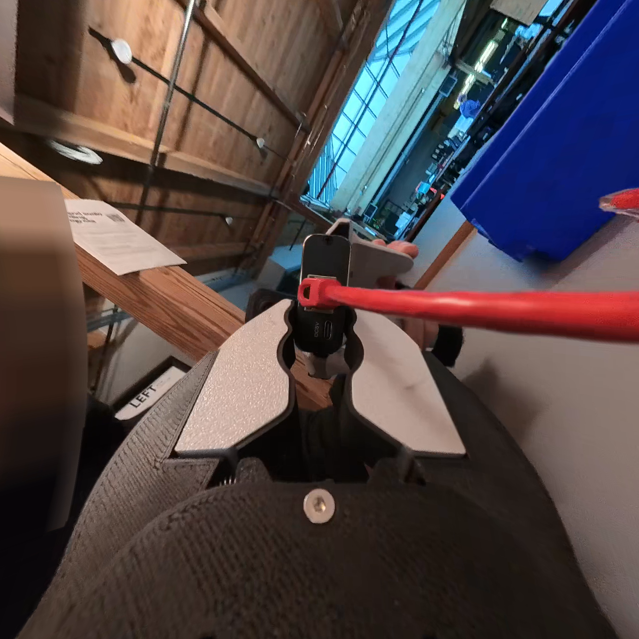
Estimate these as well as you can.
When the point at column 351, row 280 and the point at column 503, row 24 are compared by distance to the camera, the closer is the point at column 351, row 280.
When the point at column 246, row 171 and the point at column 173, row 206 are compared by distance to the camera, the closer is the point at column 173, row 206.
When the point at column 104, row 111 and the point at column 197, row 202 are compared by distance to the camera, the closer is the point at column 104, row 111.
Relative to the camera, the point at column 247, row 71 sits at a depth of 323 centimeters.
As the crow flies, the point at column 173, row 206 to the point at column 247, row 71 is 185 centimeters.
